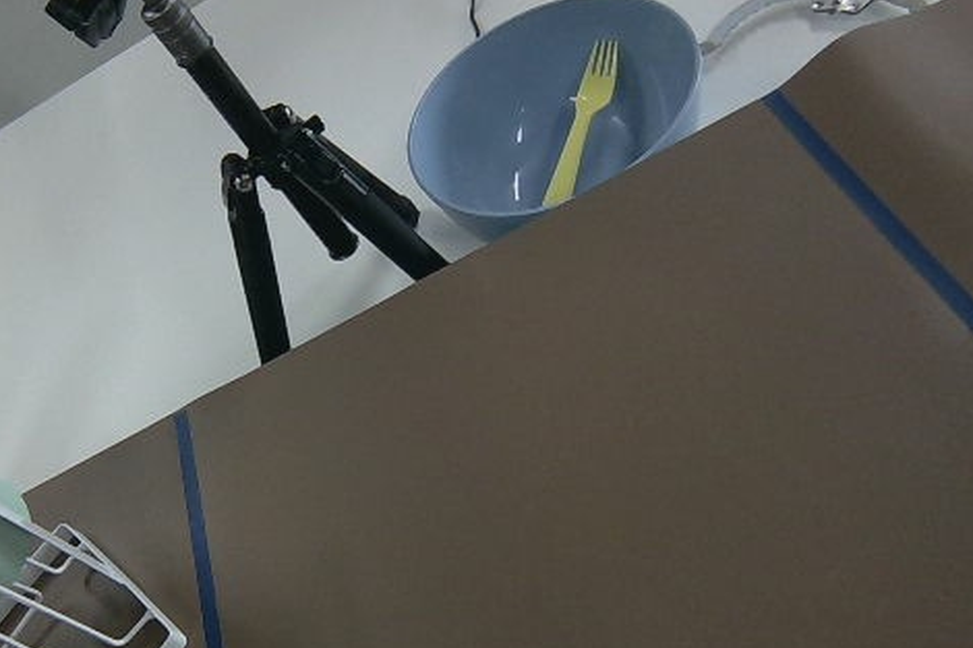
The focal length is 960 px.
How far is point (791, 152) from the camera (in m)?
0.509
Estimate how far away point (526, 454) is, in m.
0.487
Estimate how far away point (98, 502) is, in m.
0.600
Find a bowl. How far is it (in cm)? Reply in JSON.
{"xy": [489, 123], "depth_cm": 68.6}
